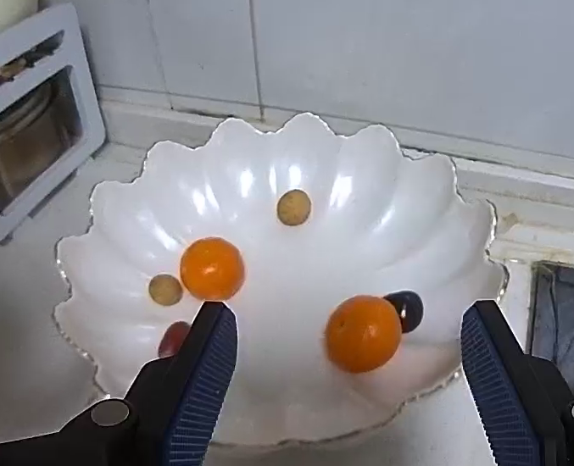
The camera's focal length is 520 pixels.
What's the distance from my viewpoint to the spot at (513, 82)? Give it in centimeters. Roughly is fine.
The camera is 35 centimeters from the spot at (513, 82).
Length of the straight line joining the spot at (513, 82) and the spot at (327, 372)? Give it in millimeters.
Best guess: 247 millimeters.
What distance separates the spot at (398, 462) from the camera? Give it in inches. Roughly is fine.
11 inches from the camera.
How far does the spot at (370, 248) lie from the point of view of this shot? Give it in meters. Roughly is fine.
Around 0.39 meters.
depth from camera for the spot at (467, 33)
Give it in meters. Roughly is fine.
Estimated at 0.34 meters.
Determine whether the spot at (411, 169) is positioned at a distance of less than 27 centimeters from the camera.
no
